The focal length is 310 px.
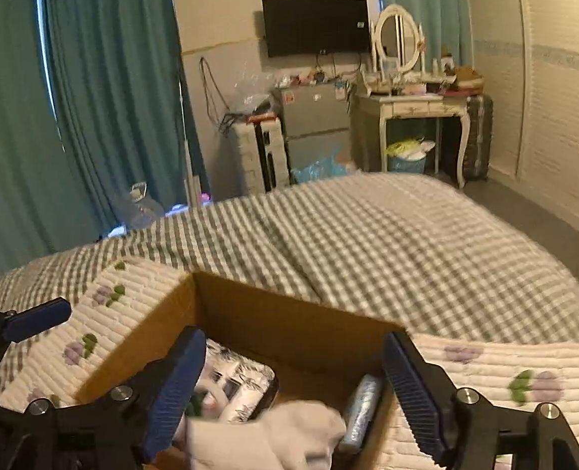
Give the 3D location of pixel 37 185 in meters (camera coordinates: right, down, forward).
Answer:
(-1.397, -0.296, 1.283)

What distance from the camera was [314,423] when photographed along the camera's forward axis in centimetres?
20.9

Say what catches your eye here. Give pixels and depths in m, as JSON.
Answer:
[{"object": "box", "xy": [286, 320], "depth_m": 0.278}, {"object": "white sock", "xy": [276, 446], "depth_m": 0.186}, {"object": "grey checked bedspread", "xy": [396, 240], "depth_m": 0.465}, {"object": "silvery-blue tube", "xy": [361, 408], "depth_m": 0.227}]

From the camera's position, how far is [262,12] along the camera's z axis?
165.4 cm

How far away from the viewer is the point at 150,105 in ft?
6.013

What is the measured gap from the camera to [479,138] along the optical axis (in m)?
1.933

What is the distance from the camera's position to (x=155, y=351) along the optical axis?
0.263 metres

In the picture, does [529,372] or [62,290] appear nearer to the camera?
[529,372]

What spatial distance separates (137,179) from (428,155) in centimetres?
215.9

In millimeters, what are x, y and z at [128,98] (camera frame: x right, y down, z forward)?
(-1075, -930, 1736)

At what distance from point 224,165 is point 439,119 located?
1665 millimetres

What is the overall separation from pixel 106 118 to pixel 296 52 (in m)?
1.346

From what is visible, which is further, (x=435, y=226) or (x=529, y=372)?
(x=435, y=226)

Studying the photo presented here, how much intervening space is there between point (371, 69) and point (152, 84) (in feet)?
4.963

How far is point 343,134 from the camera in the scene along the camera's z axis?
1.832 meters

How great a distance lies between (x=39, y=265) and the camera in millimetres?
525

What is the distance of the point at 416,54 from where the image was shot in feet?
6.218

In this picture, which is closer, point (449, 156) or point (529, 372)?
point (529, 372)
